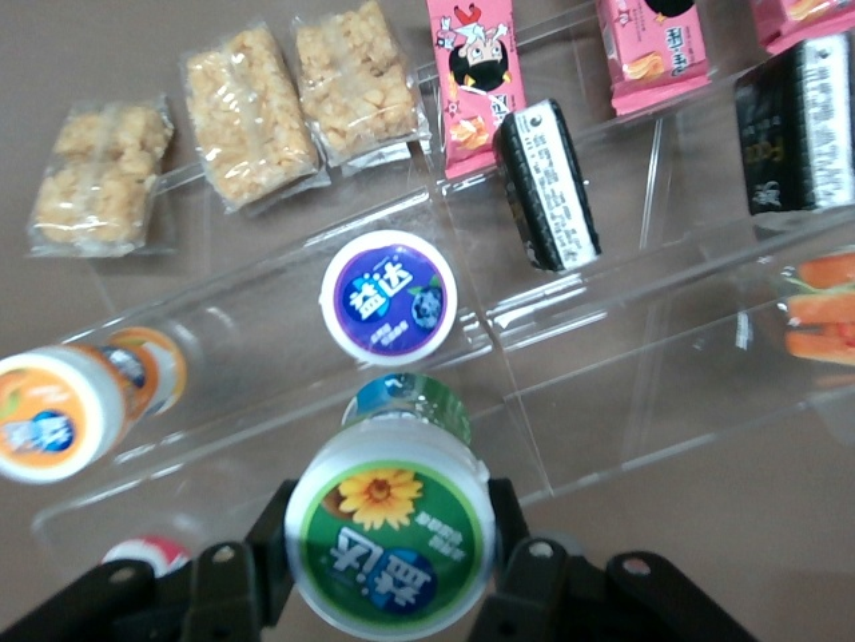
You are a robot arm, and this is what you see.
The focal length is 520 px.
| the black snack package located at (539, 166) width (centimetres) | 3.7 |
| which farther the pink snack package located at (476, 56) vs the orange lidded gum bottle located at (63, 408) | pink snack package |
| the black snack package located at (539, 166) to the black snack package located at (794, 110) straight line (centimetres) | 11.7 |
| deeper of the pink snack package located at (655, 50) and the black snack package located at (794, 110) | pink snack package |
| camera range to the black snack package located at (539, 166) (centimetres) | 22.6 |
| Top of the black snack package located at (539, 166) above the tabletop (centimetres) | 14.4 |
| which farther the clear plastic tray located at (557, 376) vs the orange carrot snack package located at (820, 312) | clear plastic tray |
